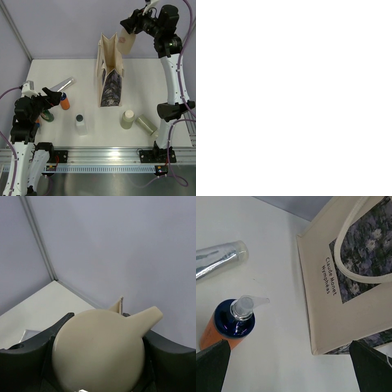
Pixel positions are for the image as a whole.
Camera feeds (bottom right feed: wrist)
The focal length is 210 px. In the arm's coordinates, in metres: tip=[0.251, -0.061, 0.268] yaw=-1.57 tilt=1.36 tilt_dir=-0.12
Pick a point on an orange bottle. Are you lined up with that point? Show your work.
Orange bottle: pixel (228, 325)
Where the gripper would land, going straight down: (214, 388)
Offset right in the image ≈ -0.020 m, after correcting for the viewing angle (in raw pixels, the point is right of the landing spot)
Offset up in the image ≈ 0.061 m
Image right, in the arm's axes = (cos(yaw), sin(yaw)) = (cos(-1.57), sin(-1.57)) = (0.001, -1.000)
Image up, in the arm's axes = (-sin(yaw), cos(yaw)) = (1.000, 0.001)
Move = offset right · image right + offset up · image up = -0.020 · (0.001, -1.000) + 0.061 · (1.000, 0.001) = (0.061, 0.020) m
New position = tip + move = (0.251, -0.061) + (0.061, 0.020) = (0.312, -0.041) m
Length of the move = √(0.061² + 0.020²) = 0.064 m
Lined up (within 0.02 m)? 0.064 ≥ 0.02, so no
